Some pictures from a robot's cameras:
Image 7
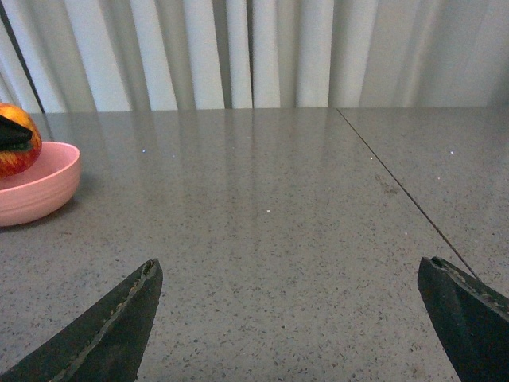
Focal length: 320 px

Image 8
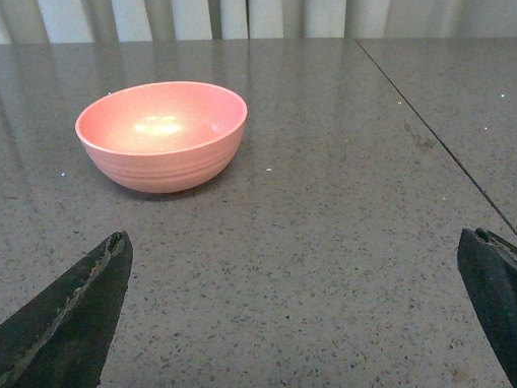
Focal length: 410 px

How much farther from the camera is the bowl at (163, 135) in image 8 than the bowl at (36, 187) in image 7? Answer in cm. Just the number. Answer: 9.2
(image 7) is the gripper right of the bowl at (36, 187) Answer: Yes.
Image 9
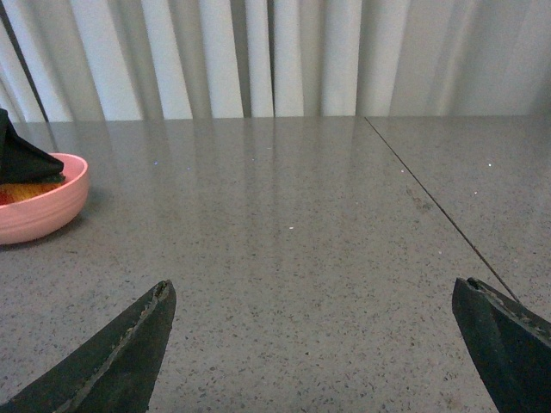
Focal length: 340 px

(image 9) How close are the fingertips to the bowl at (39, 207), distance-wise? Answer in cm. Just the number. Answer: 28.7
